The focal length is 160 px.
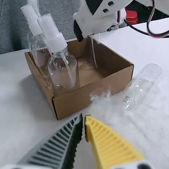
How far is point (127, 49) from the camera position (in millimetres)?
424

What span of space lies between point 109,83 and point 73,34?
26.8cm

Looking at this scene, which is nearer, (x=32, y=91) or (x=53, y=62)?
(x=53, y=62)

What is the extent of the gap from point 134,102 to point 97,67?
12.9 cm

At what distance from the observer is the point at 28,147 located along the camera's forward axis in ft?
0.746

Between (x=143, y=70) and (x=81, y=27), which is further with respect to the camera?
(x=143, y=70)

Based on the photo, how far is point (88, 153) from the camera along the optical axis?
0.213 metres

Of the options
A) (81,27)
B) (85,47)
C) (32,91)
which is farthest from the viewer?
(85,47)

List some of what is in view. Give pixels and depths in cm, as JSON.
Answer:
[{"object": "box", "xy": [84, 95], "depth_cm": 25.1}, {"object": "small white fluff", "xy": [100, 96], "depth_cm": 27.5}]

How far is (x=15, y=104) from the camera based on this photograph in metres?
0.293

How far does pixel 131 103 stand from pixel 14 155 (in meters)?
0.191

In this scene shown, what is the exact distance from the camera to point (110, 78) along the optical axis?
259 mm

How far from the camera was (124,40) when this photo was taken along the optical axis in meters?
0.465

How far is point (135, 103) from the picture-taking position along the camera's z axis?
0.890ft

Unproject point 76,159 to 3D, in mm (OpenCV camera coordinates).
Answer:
(-10, 98, 209)

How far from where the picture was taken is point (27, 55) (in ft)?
1.042

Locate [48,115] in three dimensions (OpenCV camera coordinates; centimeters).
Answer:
(-5.9, 5.1, 26.9)

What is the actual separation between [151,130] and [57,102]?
143mm
